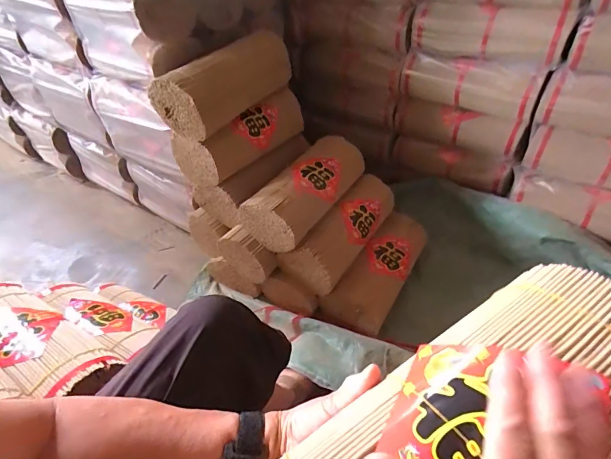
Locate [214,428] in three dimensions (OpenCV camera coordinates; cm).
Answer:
(-7.5, 16.4, 30.5)

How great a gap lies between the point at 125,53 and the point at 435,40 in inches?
28.24

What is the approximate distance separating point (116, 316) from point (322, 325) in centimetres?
43.1

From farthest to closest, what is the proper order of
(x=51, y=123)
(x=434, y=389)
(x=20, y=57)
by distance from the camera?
(x=51, y=123)
(x=20, y=57)
(x=434, y=389)

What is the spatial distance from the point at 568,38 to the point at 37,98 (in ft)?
4.86

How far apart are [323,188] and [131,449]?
635mm

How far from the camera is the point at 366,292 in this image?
2.726 feet

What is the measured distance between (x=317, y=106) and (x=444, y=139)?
0.46 meters

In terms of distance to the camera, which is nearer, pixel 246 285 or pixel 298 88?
pixel 246 285

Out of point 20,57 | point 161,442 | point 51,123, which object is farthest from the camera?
point 51,123

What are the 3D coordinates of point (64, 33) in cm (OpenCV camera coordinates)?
(-58.6, -47.6, 90.1)

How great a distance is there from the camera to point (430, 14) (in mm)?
870

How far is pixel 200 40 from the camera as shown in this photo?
824mm

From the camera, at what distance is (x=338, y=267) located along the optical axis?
32.09 inches

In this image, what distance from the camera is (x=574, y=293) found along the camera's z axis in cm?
26.7

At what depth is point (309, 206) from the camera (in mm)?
811

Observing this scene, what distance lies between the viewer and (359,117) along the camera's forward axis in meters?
1.20

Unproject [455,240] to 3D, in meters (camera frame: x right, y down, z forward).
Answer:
(0.407, 0.030, 1.008)

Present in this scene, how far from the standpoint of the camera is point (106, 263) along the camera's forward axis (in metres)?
1.12

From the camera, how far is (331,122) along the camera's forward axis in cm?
125.4

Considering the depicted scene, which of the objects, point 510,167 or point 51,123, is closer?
point 510,167

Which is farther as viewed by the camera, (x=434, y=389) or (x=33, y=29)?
(x=33, y=29)

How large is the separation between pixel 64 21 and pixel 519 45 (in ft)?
3.46
